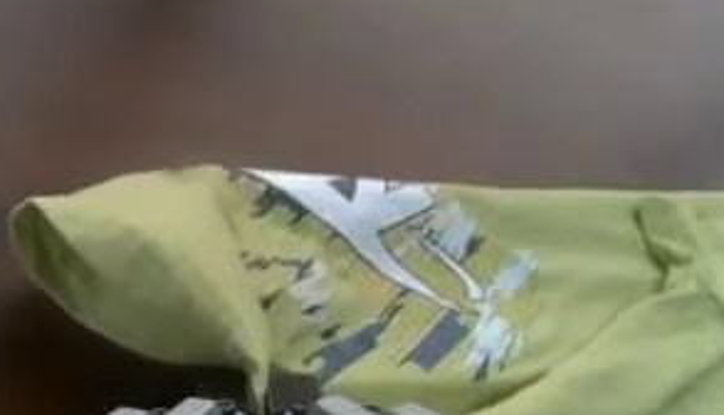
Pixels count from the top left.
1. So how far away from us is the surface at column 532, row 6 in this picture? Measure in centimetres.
60.5
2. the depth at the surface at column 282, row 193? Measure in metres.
0.328
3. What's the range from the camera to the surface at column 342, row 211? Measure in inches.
13.5
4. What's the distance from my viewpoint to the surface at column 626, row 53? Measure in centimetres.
65.6
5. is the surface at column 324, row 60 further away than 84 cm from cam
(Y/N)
N
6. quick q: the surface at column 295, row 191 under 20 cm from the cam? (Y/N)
N
